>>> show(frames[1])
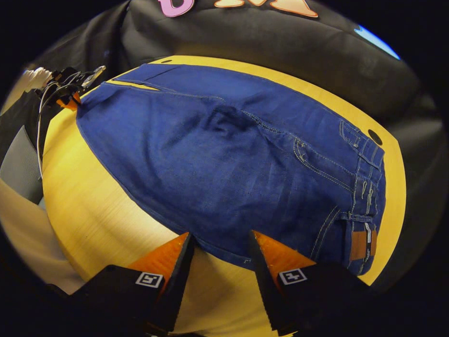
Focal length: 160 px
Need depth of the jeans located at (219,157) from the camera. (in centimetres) That's 17.9 centimetres.
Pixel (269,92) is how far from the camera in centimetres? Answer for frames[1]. That's 26.8 centimetres.
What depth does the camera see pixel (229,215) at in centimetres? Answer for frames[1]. 14.4 centimetres or so.
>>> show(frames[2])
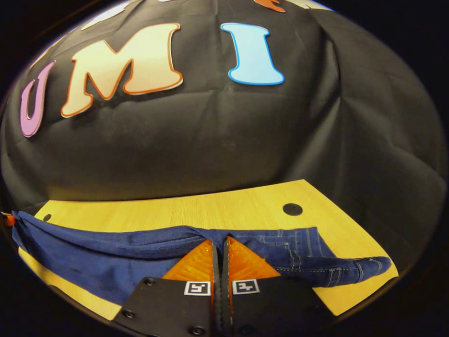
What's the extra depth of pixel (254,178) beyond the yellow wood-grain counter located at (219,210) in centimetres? By about 10.4 centimetres.
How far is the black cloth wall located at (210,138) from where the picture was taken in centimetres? Looks like 36.5 centimetres.
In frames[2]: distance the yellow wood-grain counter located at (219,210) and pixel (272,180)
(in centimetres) 22.7 centimetres or so.
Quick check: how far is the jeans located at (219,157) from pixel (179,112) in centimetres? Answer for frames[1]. Looks like 11.4 centimetres.
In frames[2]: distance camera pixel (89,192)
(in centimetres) 32.8 centimetres, roughly.
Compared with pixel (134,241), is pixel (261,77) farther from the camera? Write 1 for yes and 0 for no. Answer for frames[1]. 1
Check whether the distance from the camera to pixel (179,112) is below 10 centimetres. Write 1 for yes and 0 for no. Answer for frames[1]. 0
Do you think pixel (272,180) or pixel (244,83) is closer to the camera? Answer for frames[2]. Pixel (244,83) sits closer.
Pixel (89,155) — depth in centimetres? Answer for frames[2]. Around 28.6 centimetres.
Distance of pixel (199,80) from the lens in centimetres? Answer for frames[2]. Close to 30.1 centimetres.
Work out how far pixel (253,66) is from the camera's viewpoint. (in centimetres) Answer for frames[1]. Roughly 40.8 centimetres from the viewpoint.
